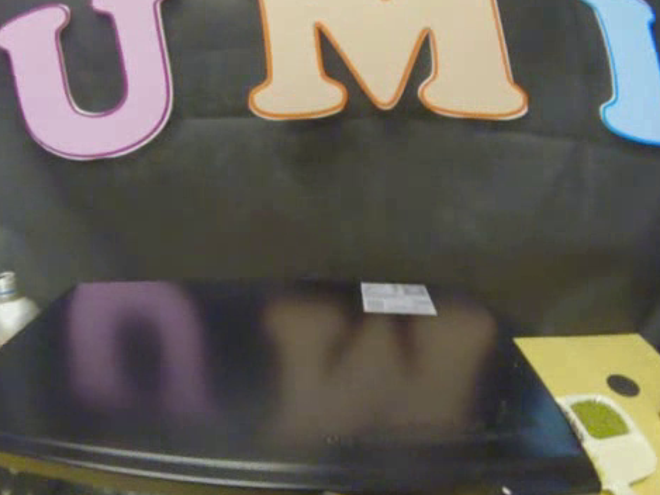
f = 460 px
Which is more close to camera, the point at 159,6 or the point at 200,450?
point at 200,450

Please report the distance between the lens and the point at 116,69. [centimetres] Leave out the unit.
53.8

the depth at the point at 200,92 in centimetres? Leave out the unit.
55.5

Is it more than 8 centimeters from the camera to the point at 111,476?
Yes.

What is the distance between the point at 200,92 and the point at 128,89, measured point to point in centimetres? Leave out the unit.
10.0

Please verify whether the lens is less than 40 centimeters from the point at 220,161.
No.

Tell me how far it is between the point at 159,6 and the point at 111,476. [centimetres] Leave out the unit.
61.2

